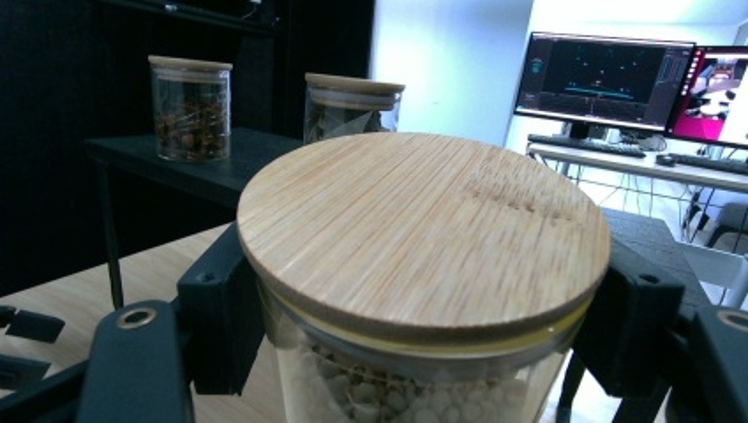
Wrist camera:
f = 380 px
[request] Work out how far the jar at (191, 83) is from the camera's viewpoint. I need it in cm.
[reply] Approximately 32.0 centimeters
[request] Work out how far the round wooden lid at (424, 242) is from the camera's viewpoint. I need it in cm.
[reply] Approximately 6.5 centimeters
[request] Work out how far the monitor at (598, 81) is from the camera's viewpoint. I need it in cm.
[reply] Approximately 162.5 centimeters
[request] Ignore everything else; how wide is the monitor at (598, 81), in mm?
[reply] Approximately 351 millimeters
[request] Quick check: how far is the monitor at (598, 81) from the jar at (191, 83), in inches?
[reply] Approximately 69.9 inches
